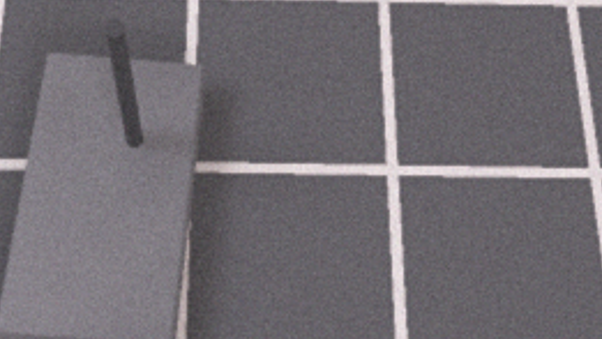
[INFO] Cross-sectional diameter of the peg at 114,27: 0.004 meters
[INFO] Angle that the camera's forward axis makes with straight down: 25°
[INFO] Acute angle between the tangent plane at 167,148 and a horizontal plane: 0°
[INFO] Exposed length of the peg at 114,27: 0.053 meters
